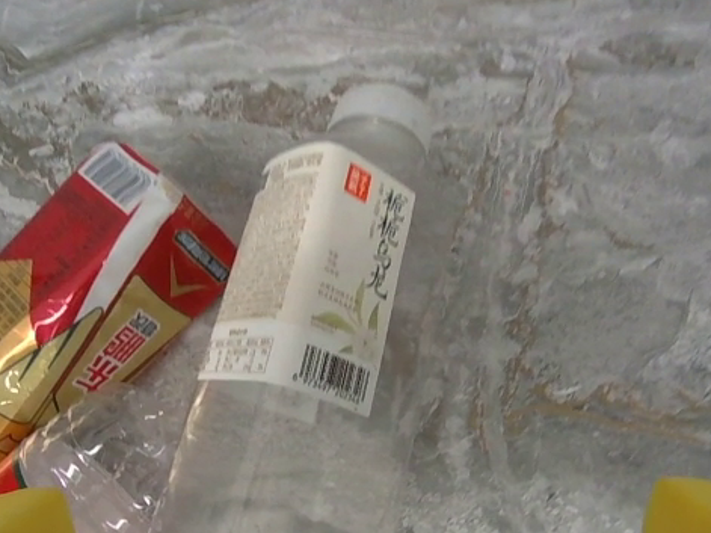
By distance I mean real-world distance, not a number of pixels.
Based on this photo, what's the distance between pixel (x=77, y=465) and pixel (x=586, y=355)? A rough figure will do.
0.18 meters
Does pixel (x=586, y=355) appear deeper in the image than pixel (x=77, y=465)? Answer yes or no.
Yes
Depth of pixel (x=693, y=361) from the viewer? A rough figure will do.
0.21 meters
